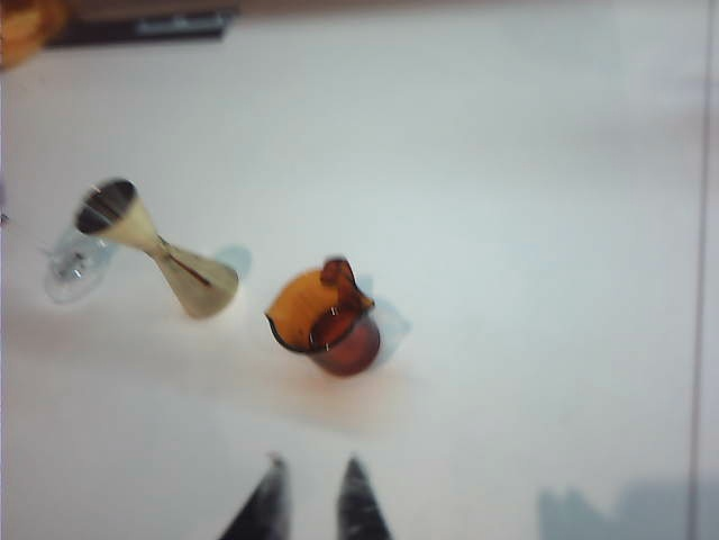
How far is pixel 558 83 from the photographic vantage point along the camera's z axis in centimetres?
45.0

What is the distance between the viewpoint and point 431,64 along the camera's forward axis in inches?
20.25

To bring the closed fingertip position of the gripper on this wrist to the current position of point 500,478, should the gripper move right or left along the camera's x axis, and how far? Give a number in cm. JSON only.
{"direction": "right", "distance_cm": 8.6}

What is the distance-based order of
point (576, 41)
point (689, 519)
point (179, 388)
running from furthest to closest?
1. point (576, 41)
2. point (179, 388)
3. point (689, 519)

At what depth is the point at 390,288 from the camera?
386mm

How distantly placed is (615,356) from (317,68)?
42.8 cm

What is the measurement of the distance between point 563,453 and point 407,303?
0.141m

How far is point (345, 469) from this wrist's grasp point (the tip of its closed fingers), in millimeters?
244

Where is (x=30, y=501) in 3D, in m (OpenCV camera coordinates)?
(-0.251, 0.175, 0.382)

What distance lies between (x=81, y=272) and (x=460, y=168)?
0.366 m

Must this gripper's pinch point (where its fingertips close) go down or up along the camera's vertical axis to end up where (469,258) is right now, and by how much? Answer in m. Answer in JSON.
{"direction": "up", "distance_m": 0.045}

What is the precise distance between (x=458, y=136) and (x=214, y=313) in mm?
258

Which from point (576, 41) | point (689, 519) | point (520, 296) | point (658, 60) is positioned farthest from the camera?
point (576, 41)

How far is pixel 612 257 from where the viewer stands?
1.138ft

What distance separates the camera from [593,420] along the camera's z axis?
29.6cm

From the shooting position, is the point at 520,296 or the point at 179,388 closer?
the point at 520,296

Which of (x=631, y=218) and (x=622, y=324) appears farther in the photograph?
(x=631, y=218)

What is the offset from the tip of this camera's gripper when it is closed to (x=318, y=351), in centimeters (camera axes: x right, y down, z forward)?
(-1.9, 1.3, 20.9)

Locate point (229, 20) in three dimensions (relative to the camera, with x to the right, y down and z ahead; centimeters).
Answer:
(-18.0, -32.8, 68.0)

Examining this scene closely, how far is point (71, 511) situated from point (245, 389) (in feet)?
0.493

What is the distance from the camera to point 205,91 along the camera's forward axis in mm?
608

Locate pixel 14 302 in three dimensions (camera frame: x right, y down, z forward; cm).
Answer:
(-34.7, 3.3, 50.6)

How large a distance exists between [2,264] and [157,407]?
11.57 inches

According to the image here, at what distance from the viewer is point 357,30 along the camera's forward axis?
23.01 inches

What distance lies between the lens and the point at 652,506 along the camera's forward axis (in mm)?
265

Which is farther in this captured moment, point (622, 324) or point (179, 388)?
point (179, 388)

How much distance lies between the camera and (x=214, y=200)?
1.635 feet
